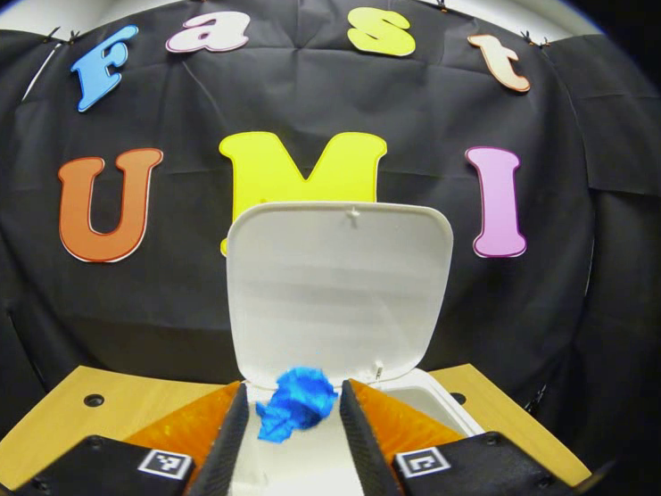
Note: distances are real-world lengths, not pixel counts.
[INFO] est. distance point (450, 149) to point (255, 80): 477 millimeters.
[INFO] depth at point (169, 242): 514 millimeters.
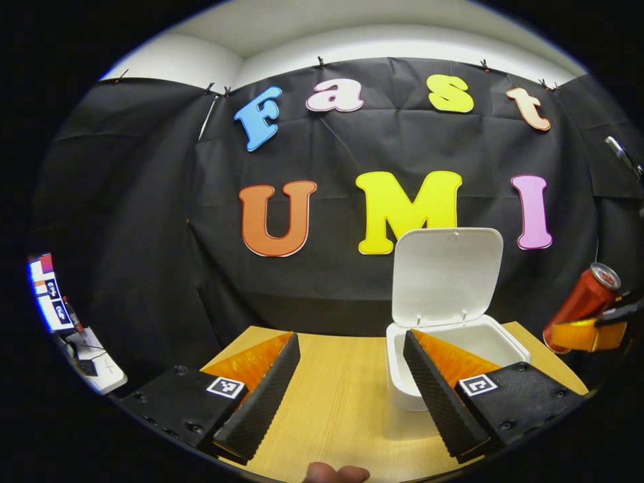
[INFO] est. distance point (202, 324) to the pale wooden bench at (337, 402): 682 millimeters.
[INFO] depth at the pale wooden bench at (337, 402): 362 millimeters.
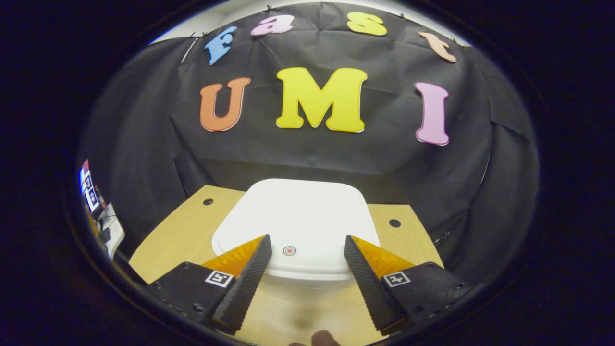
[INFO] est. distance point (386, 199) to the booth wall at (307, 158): 420 millimeters.
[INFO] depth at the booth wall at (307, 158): 602 millimeters.
